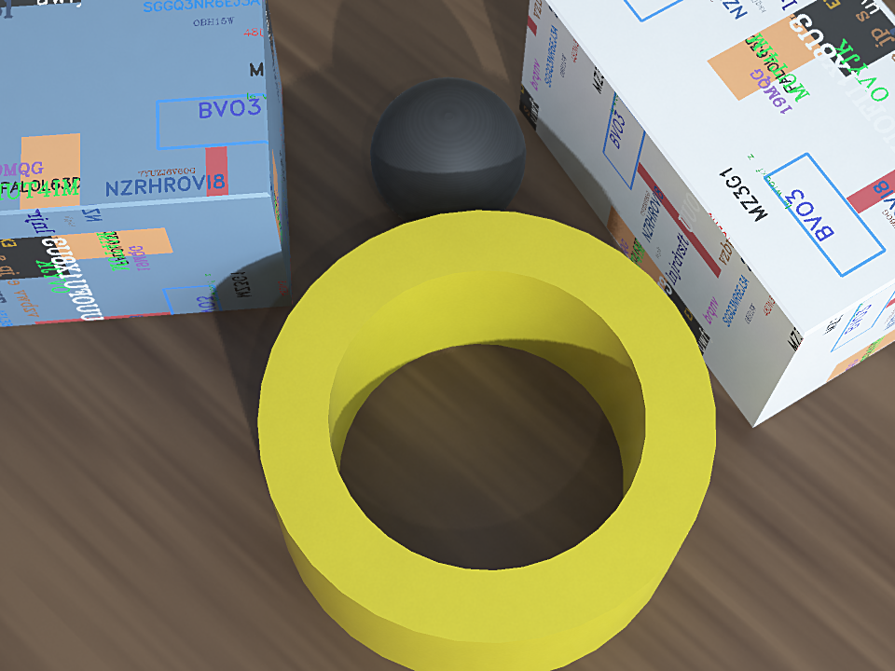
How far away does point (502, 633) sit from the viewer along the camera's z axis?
0.359 metres

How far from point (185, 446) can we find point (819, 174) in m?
0.180

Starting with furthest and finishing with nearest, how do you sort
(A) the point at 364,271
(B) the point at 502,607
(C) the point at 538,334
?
1. (C) the point at 538,334
2. (A) the point at 364,271
3. (B) the point at 502,607

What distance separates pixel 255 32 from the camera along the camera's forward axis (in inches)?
15.68

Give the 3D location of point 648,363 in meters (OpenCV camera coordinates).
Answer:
(0.049, 0.007, 0.385)

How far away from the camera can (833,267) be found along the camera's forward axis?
1.236 feet

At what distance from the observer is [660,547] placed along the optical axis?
14.46 inches

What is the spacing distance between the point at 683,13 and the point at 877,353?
0.110 metres

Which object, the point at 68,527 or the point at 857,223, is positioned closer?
the point at 857,223

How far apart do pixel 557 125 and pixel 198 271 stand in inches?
4.28

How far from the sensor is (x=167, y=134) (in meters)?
0.387

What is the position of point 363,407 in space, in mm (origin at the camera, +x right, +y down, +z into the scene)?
(-23, 20, 431)

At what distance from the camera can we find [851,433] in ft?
1.409

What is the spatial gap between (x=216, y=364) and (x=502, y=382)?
78 millimetres

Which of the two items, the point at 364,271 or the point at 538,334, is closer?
the point at 364,271

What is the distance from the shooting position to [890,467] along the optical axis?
0.426 metres

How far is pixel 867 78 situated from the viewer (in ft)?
1.302
